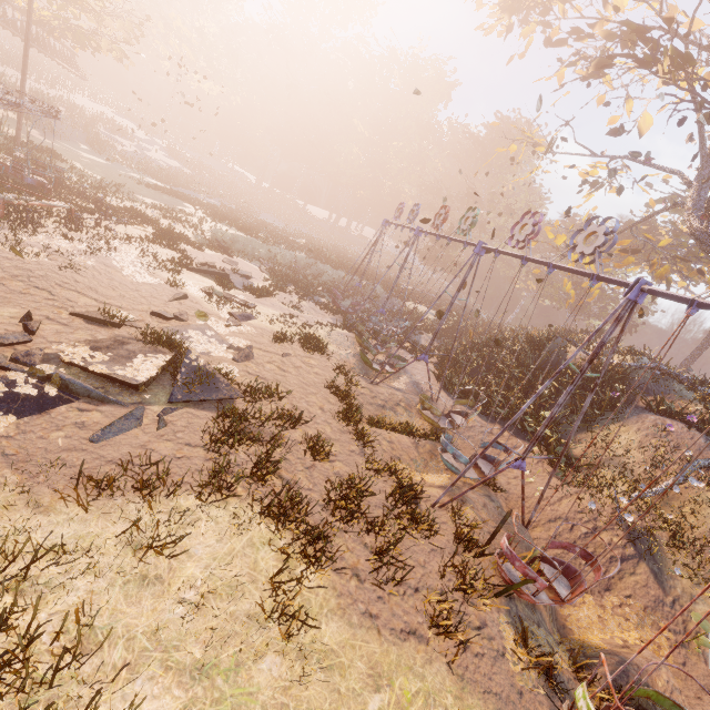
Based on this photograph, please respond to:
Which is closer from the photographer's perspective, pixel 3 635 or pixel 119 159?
pixel 3 635

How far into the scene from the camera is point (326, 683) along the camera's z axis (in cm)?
432

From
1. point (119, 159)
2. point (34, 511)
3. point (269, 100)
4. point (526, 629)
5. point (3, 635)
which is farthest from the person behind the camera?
point (269, 100)

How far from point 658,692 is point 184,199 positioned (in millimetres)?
38394

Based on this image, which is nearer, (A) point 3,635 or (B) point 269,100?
(A) point 3,635

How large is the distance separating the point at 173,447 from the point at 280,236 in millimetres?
31494

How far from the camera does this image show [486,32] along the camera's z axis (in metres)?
25.2

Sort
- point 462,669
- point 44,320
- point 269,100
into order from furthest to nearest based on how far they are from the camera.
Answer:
1. point 269,100
2. point 44,320
3. point 462,669

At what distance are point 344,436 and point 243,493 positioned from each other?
3526 mm

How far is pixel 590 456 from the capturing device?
43.6 feet

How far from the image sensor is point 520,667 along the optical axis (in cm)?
552

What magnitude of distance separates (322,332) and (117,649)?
14.0 meters

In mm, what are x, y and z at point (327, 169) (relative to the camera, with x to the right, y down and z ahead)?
(-4864, -33255, 63531)

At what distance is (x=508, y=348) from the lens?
19203 millimetres

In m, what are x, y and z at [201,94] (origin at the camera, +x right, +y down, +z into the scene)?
(-33.71, -57.07, 77.88)

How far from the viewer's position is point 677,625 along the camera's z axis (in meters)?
8.25

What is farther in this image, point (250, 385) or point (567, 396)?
point (250, 385)

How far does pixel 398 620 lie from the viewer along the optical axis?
214 inches

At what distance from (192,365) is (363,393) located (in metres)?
5.95

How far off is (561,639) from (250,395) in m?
8.76

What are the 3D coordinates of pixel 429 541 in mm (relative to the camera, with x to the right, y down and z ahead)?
(1508, 3764, 7148)

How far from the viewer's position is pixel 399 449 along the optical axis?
10.4 metres

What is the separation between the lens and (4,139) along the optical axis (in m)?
22.6
